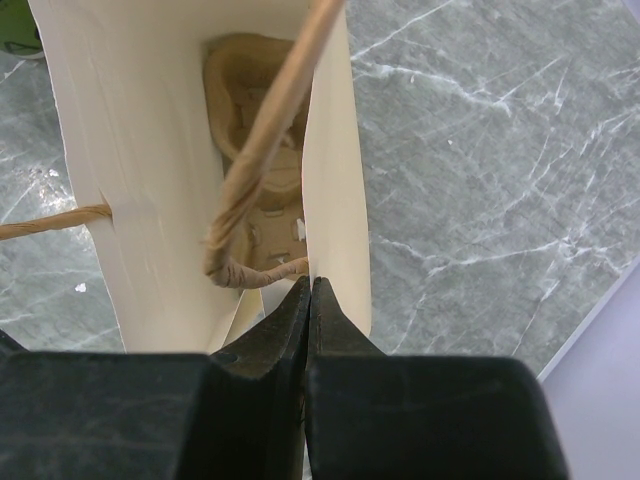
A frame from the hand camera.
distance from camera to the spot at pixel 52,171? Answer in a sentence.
The estimated depth of the spot at pixel 52,171 from the camera is 0.353 m.

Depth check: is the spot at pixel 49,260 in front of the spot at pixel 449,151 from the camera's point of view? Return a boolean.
true

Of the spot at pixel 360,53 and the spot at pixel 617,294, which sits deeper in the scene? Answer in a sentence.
Of the two, the spot at pixel 360,53 and the spot at pixel 617,294, the farther is the spot at pixel 617,294.

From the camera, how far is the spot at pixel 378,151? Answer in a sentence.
The z-distance from the camera to the spot at pixel 378,151 is 0.408 m.

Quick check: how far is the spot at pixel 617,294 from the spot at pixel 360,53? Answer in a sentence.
The distance from the spot at pixel 617,294 to the spot at pixel 360,53 is 0.421 m.

